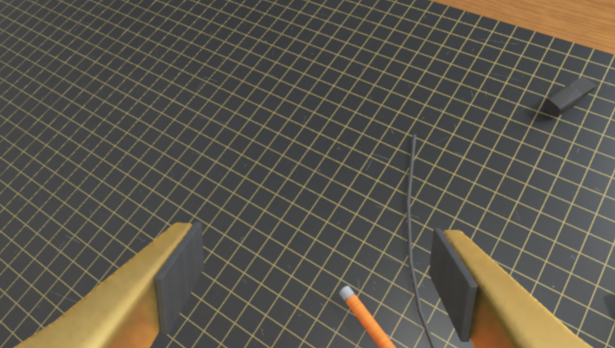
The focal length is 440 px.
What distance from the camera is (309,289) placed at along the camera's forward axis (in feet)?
1.102

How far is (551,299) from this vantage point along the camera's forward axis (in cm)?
30.0

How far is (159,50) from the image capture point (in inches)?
19.44

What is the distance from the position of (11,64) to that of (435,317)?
54.2cm

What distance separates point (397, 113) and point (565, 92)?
0.139 metres

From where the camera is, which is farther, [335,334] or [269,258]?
[269,258]

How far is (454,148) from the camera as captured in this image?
1.214 ft

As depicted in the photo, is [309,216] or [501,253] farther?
[309,216]

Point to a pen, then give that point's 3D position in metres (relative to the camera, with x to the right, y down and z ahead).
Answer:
(377,334), at (0.049, 0.113, 0.302)

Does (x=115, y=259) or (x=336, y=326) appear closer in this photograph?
(x=336, y=326)

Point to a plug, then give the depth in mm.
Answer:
(568,96), 358 mm

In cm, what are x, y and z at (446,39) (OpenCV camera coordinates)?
(13.7, -13.2, 42.8)

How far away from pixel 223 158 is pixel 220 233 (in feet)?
0.243

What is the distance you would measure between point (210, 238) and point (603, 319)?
0.980ft

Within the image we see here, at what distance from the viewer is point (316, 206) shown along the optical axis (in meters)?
0.368

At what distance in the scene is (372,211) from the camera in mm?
357

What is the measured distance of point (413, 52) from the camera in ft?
1.404

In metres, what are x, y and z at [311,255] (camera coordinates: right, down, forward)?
(0.003, 0.066, 0.349)

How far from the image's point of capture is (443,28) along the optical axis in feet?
1.429
